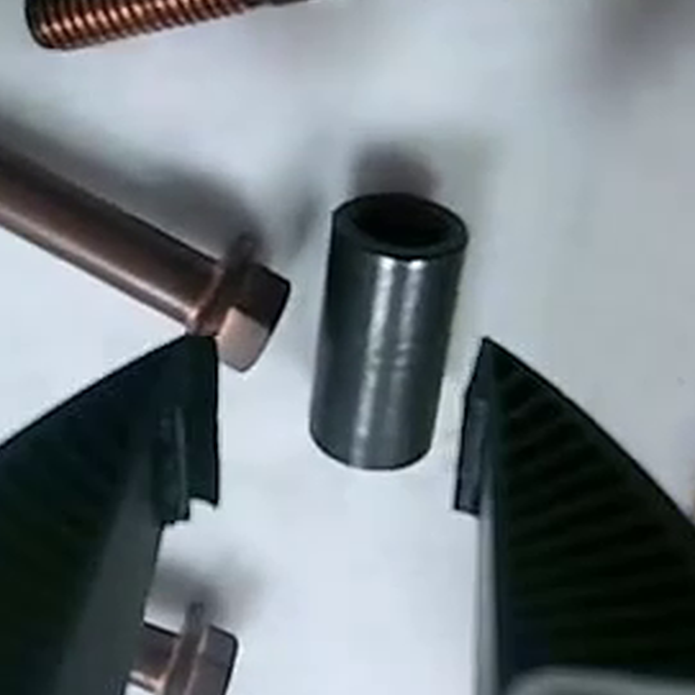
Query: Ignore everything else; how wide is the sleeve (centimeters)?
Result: 1.7 centimeters
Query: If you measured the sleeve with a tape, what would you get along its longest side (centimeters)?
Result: 3.7 centimeters
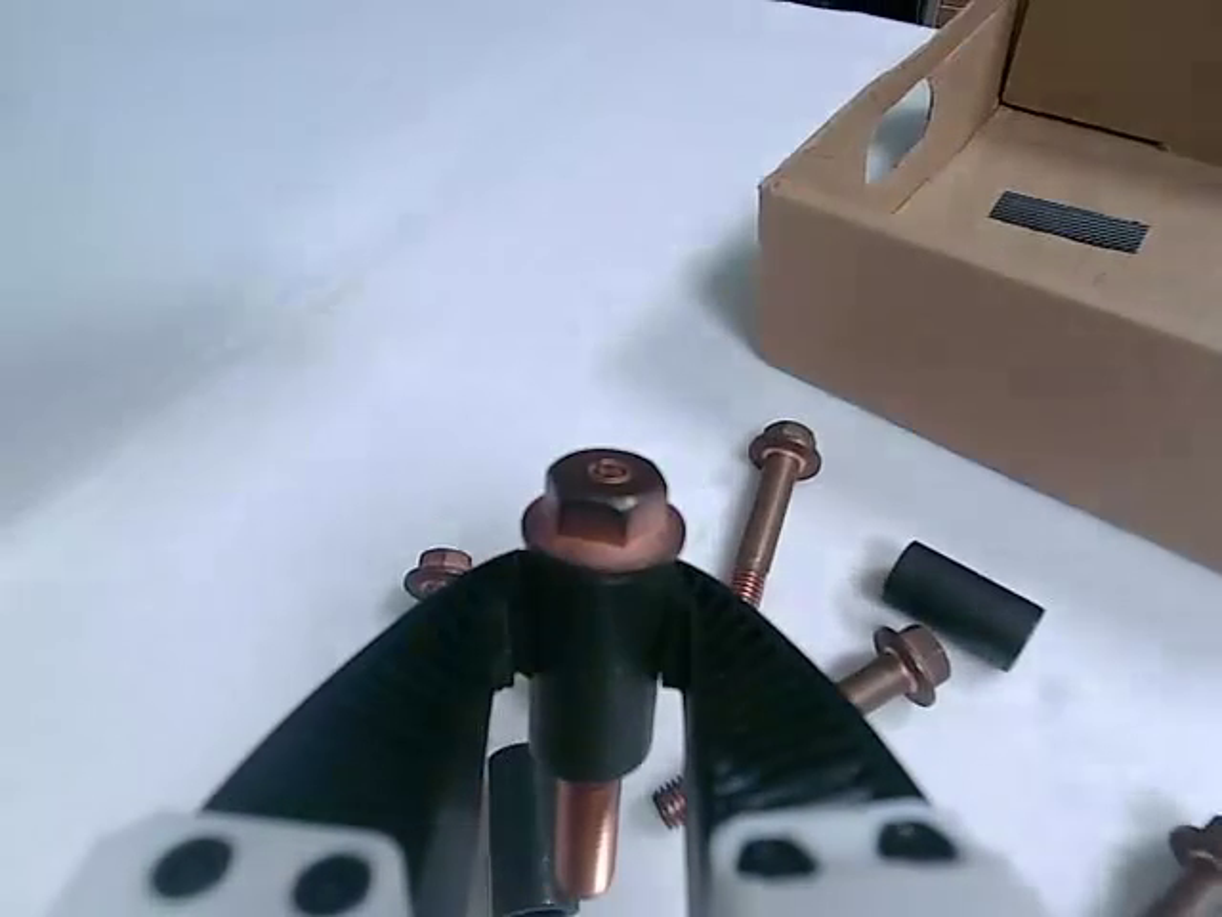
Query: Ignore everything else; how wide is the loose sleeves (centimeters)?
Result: 1.6 centimeters
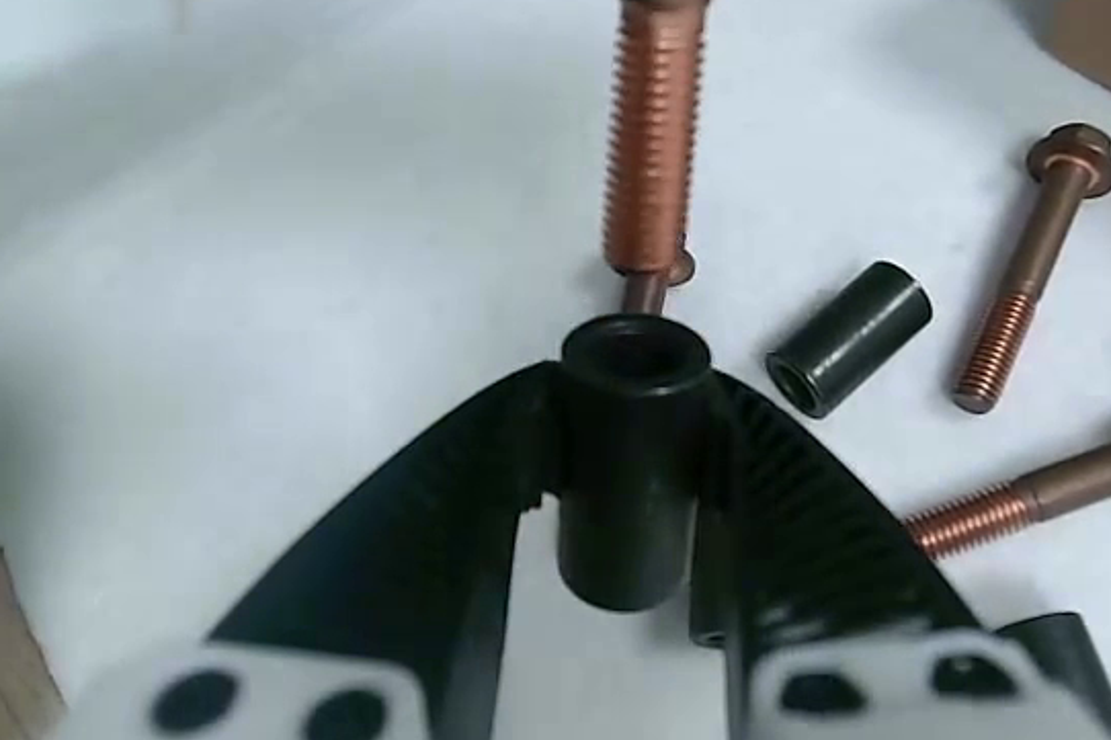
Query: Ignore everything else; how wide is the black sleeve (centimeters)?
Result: 1.9 centimeters
